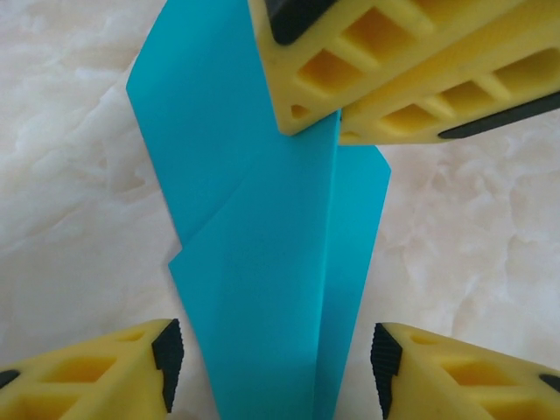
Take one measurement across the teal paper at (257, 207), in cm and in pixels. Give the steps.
True span: about 9.4 cm
Edge pixels: (175, 227), (387, 176)
Span in pixels = sqrt((387 - 175)^2 + (227 - 176)^2) = 218 px
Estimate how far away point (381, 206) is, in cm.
14.7
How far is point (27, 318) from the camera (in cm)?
12.4
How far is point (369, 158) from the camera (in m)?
0.16
